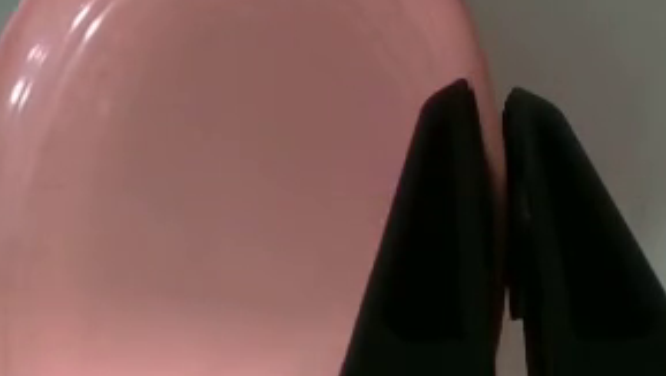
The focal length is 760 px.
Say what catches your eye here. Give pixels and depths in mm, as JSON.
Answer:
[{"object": "plate", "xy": [167, 319], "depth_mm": 176}]

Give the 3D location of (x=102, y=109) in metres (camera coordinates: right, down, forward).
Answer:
(-0.054, -0.019, 0.187)

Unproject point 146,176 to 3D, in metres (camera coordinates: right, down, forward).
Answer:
(-0.042, -0.003, 0.181)

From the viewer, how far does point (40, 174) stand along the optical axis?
194 mm

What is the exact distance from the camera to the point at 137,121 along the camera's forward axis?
18.2 centimetres

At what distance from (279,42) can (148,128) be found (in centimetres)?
4.2

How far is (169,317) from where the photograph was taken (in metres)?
0.17

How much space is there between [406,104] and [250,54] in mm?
41

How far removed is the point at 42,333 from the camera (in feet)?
0.62

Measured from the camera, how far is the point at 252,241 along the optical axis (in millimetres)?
165

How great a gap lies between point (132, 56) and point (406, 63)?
0.07m

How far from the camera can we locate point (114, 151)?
18.6 cm

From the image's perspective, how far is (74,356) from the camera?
18.6 centimetres

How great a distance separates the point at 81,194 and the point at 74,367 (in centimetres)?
4.0

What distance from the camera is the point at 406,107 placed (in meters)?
0.14
